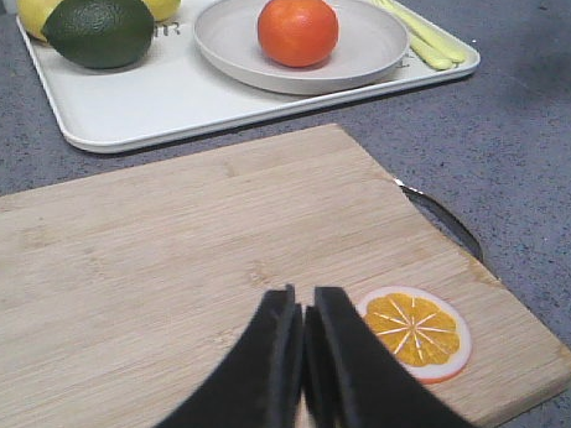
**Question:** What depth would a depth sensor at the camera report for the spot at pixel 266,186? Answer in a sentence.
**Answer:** The picture puts the spot at pixel 266,186 at a depth of 392 millimetres.

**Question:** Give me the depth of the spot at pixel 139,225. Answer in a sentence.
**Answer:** The z-distance from the camera to the spot at pixel 139,225 is 357 millimetres.

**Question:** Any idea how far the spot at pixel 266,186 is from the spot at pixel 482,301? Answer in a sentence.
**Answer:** A string stretched from the spot at pixel 266,186 to the spot at pixel 482,301 would measure 150 millimetres.

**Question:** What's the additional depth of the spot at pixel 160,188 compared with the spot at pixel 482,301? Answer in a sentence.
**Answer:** The spot at pixel 160,188 sits deeper in the scene than the spot at pixel 482,301, by 63 millimetres.

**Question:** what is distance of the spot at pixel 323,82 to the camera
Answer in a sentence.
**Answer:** Measured from the camera, the spot at pixel 323,82 is 483 millimetres away.

